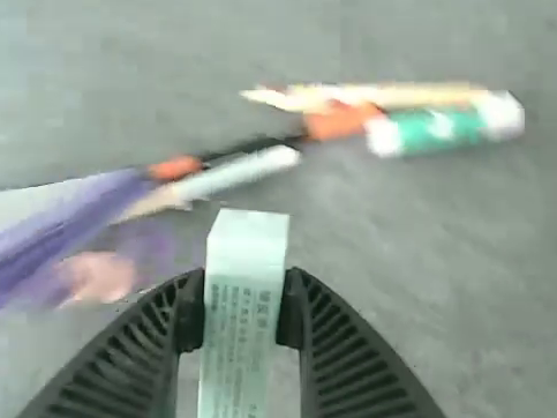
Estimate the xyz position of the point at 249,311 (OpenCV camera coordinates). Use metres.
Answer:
(-0.007, 0.024, 0.123)

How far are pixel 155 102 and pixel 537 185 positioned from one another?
0.23m

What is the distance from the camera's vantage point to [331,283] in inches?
12.09

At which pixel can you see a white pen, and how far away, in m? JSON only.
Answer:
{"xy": [238, 169], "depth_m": 0.315}

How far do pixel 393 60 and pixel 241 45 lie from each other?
0.311 feet

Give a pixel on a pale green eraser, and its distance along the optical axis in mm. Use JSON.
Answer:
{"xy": [238, 328], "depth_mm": 125}

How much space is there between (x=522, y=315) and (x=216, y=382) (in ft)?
0.72

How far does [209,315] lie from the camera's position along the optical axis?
4.88 inches

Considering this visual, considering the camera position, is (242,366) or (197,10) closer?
(242,366)

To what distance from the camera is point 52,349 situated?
324 millimetres

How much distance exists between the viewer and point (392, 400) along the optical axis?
90mm

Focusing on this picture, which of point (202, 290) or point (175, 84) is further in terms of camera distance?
point (175, 84)

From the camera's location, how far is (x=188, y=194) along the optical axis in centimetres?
31.5

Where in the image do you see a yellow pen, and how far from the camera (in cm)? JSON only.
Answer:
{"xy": [359, 96], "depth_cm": 31.1}

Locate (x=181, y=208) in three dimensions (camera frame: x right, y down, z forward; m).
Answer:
(-0.060, 0.000, 0.323)

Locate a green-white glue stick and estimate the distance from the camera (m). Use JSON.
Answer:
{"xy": [439, 126], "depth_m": 0.297}

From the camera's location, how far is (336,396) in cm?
9.1

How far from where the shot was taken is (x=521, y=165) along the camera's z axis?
299 mm

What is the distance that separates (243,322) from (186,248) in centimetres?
20.3

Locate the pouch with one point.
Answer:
(2,248)

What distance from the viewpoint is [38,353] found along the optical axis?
1.066 ft
